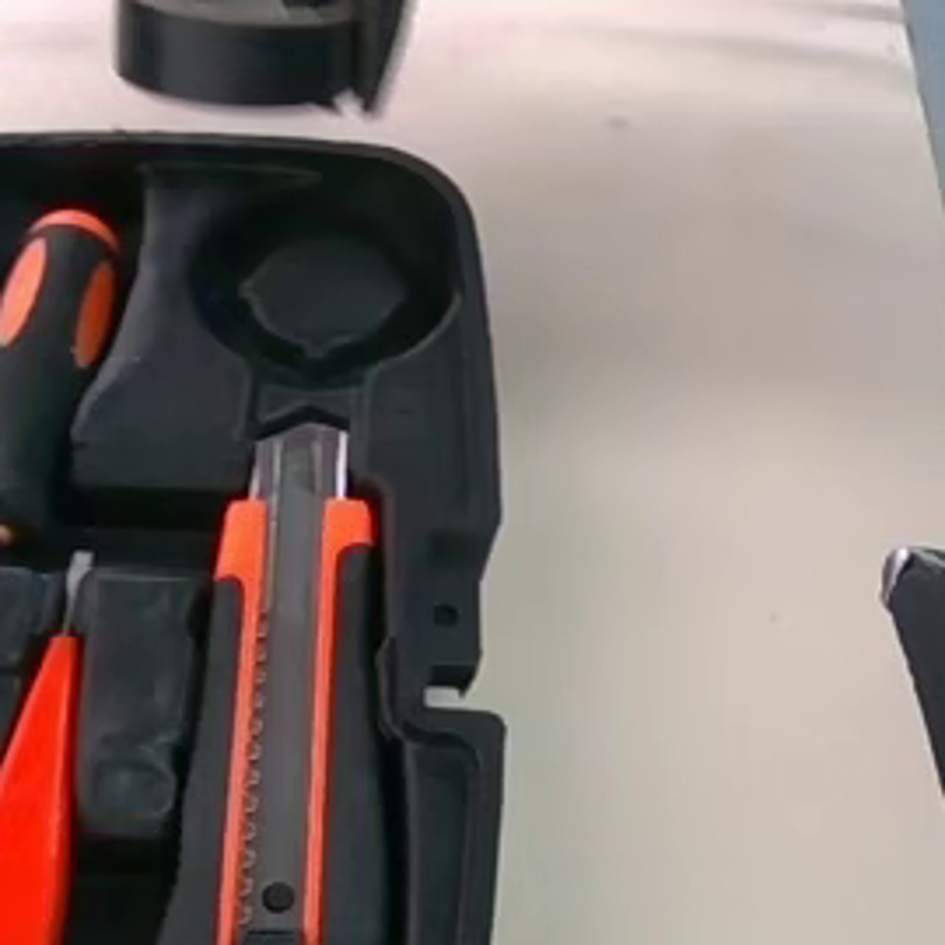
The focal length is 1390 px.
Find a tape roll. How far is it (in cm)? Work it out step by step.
Position in the image: (208, 33)
Opposite edges: (117, 33), (351, 33)
Apparent size = 351 - 117 = 234 px
Physical size ≈ 4.6 cm
Depth = focal length · physical size / apparent size = 1390 · 4.6 / 234 = 27.3 cm
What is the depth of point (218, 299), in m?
0.296
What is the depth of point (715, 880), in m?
0.242
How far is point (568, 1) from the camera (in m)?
0.383
